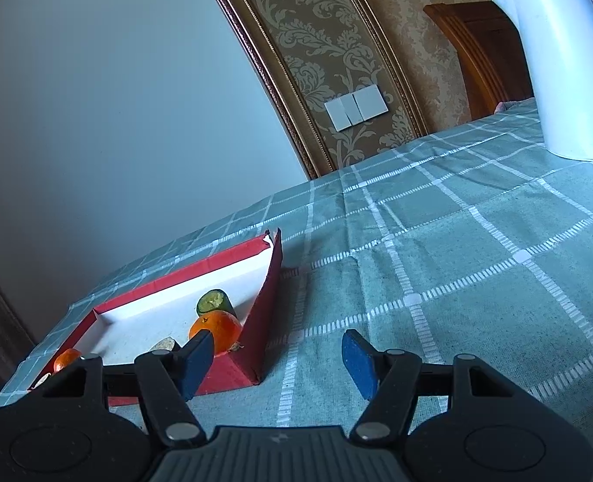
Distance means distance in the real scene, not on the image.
How far are point (191, 57) and point (191, 48) from each other? 2.9 centimetres
How far are point (411, 339) and point (38, 253) from each other? 120.6 centimetres
How far are point (151, 370) and point (455, 318) from each other? 17.2 centimetres
Along the viewing direction, how far away is point (191, 48)? 78.8 centimetres
depth of point (191, 57) 79.8 centimetres
